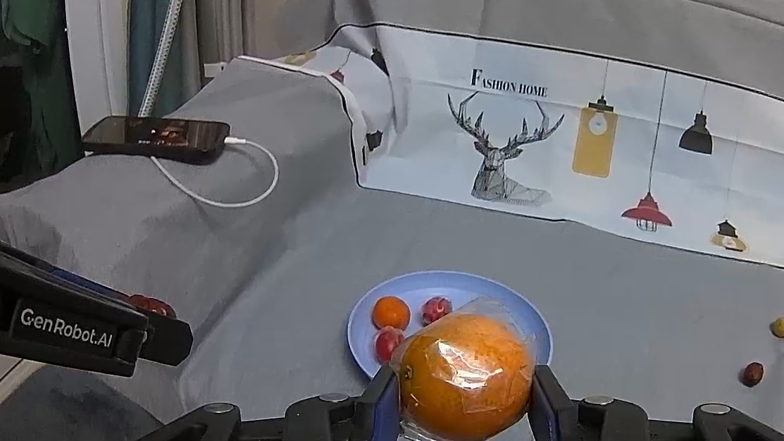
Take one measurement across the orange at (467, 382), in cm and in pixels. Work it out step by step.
Real size ≈ 3.2 cm
Edges: (433, 325), (497, 431)
Size in pixels = √((497 - 433)² + (431 - 325)²) = 124 px
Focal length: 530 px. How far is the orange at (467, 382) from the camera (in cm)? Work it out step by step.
Depth = focal length · real size / size in pixels = 530 · 3.2 / 124 = 13.7 cm
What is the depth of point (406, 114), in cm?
85.5
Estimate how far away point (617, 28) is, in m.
0.790
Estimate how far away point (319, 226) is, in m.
0.689
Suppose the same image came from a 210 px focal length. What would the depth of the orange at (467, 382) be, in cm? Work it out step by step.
Depth = focal length · real size / size in pixels = 210 · 3.2 / 124 = 5.4 cm
